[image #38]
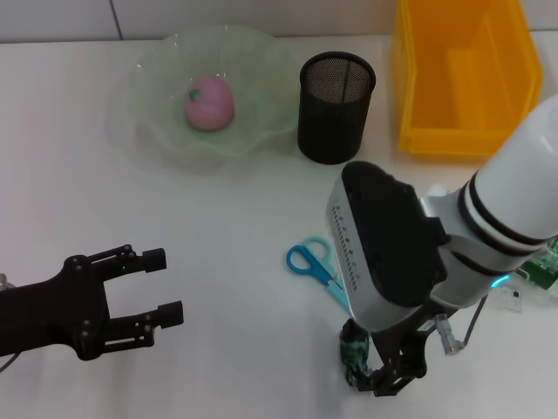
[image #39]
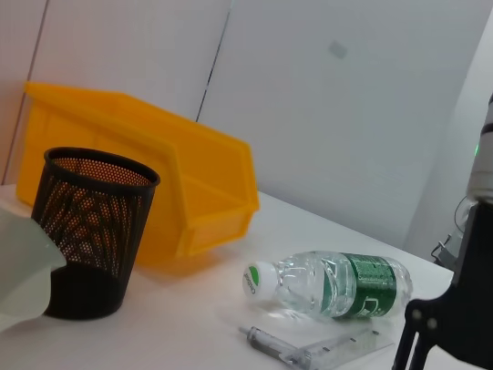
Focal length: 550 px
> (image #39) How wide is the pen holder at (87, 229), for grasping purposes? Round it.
Around 7 centimetres.
